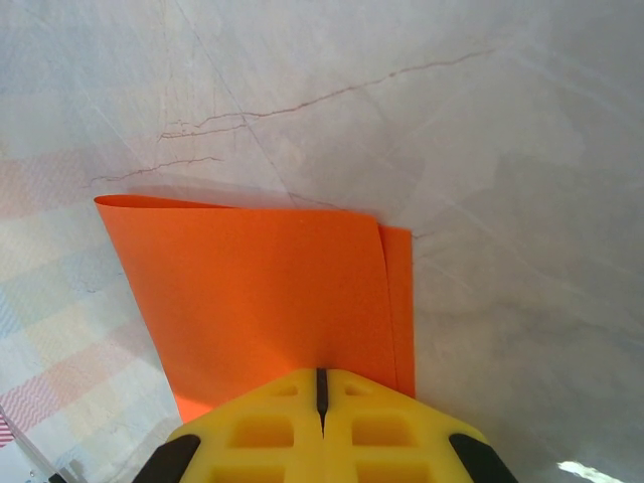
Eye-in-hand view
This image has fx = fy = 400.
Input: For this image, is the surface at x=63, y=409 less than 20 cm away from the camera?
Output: No
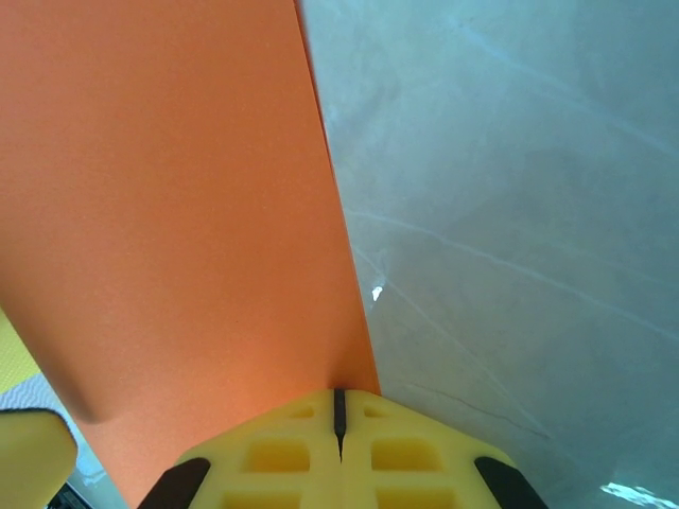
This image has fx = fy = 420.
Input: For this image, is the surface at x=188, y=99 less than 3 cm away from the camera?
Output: No
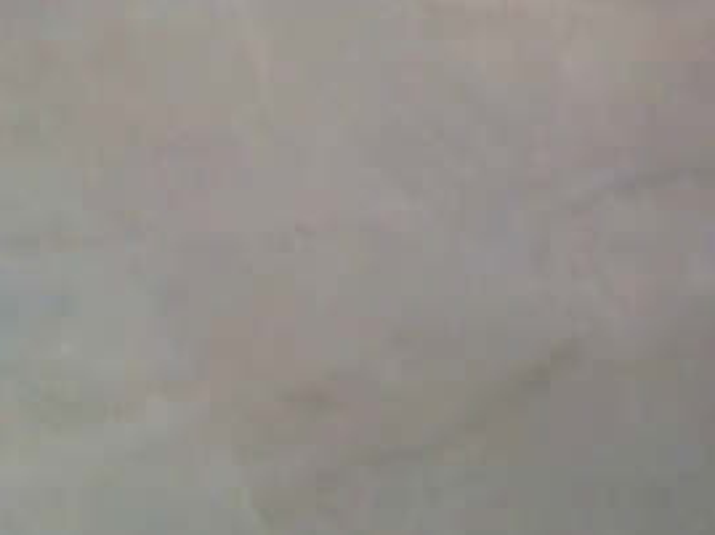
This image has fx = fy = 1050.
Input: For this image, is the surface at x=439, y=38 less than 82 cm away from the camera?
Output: Yes
